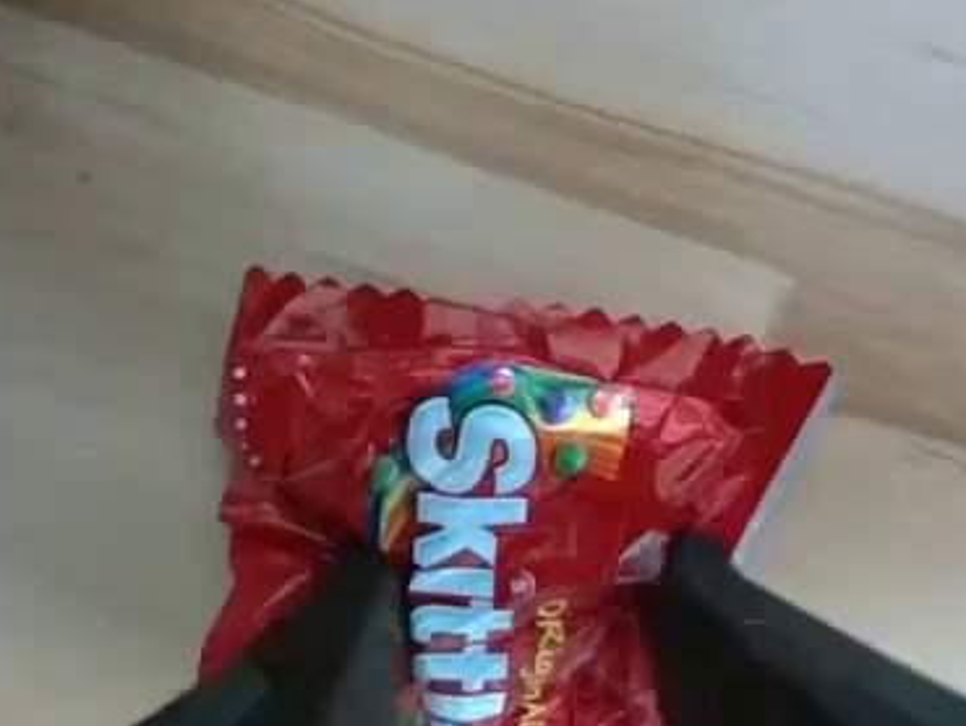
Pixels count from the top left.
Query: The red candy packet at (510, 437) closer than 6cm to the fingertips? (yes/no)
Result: Yes.
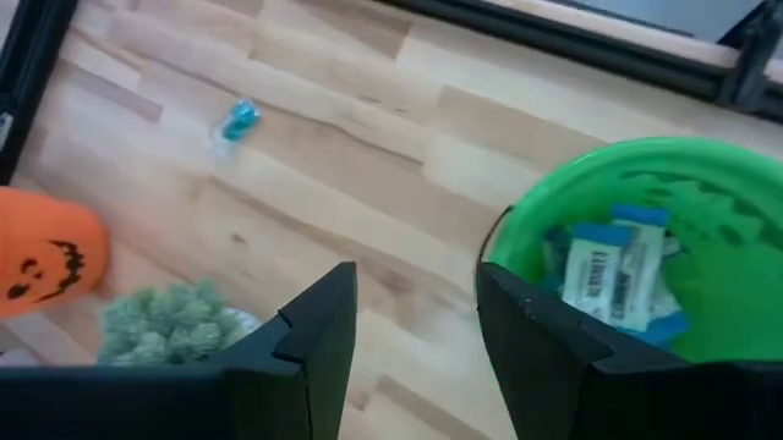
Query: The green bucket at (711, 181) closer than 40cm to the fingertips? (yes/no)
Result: Yes.
